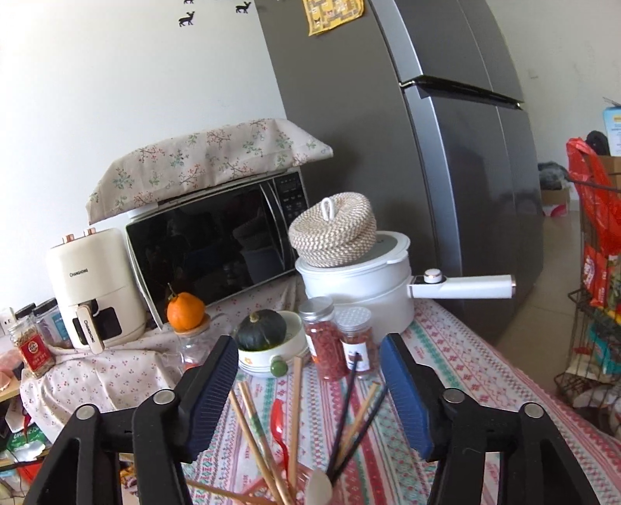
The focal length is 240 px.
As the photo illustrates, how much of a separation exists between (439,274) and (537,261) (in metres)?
1.003

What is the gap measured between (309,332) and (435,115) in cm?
51.3

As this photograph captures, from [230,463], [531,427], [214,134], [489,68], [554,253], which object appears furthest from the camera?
[554,253]

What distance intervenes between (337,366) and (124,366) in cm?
50.5

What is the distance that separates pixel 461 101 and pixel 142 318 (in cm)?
102.1

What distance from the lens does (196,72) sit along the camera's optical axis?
84.4cm

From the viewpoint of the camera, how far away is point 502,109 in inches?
29.41

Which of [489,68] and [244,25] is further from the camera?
[244,25]

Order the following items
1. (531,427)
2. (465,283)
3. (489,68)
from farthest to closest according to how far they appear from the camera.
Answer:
(489,68) > (465,283) > (531,427)

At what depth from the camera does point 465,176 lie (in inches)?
23.52

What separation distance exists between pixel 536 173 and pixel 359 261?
1147 millimetres

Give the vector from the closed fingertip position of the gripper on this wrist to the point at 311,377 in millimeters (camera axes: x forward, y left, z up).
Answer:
(385, 2, -184)

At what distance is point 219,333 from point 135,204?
0.330 metres

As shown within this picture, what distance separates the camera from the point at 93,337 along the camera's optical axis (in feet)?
1.639

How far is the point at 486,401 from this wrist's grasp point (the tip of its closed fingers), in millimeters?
367

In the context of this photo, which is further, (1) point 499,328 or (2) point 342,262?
(1) point 499,328

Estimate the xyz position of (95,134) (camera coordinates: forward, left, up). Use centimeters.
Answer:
(73.4, 77.8, 45.4)

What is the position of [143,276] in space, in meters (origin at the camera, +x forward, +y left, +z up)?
(0.561, 0.376, -0.034)

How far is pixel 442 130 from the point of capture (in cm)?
53.7

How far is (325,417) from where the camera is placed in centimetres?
40.7

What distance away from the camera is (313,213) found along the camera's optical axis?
589 mm

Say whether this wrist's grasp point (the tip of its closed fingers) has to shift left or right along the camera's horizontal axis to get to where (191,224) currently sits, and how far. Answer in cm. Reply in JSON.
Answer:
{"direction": "left", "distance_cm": 27.4}

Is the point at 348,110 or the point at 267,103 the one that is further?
the point at 267,103

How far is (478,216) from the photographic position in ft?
2.121

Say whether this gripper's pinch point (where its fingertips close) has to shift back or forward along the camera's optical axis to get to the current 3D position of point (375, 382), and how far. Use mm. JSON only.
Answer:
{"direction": "forward", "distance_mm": 325}

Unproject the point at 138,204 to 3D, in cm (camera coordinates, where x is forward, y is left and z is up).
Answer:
(50.4, 35.6, 11.5)

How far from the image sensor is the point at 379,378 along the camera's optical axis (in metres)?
0.466
